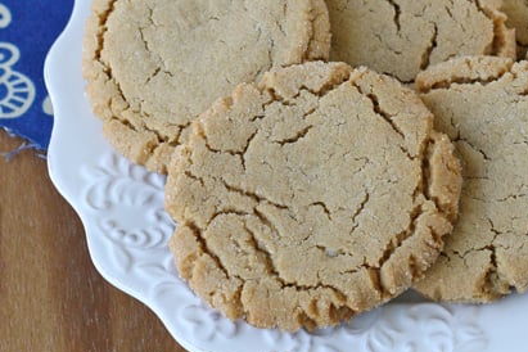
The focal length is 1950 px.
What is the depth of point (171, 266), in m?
0.486
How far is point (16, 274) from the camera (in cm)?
51.0
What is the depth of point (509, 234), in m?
0.478
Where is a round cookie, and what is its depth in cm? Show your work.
Pixel: (311, 195)
Edges: (172, 252), (447, 139)
Apparent span = sqrt((447 - 172)**2 + (252 - 139)**2) = 297 px
Actual span ~ 7.3 cm
Depth = focal length * actual span / apparent span = 1950 * 7.3 / 297 = 47.9 cm
